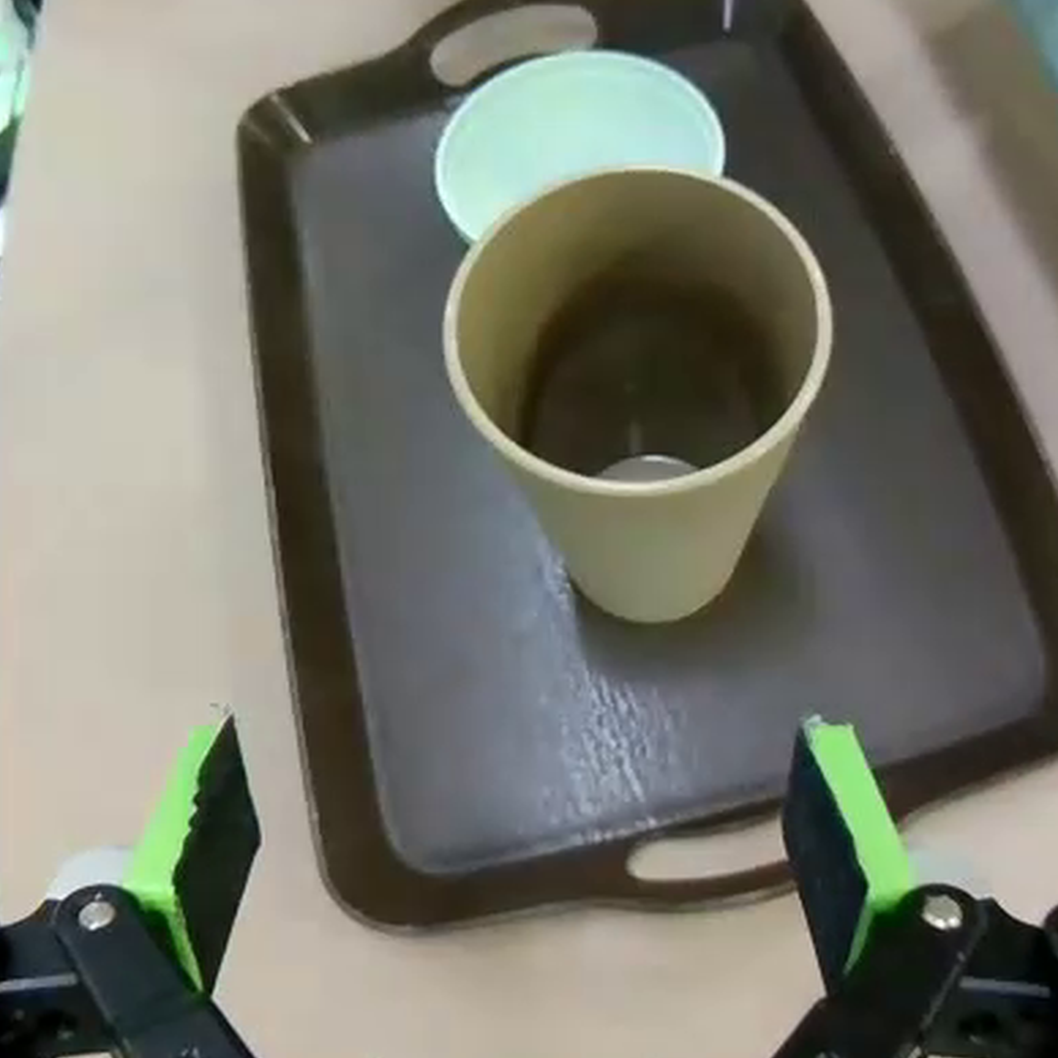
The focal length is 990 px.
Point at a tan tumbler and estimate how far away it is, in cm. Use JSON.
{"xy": [642, 317], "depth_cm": 28.3}
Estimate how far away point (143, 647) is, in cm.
38.4
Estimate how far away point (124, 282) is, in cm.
46.4
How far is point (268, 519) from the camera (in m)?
0.366
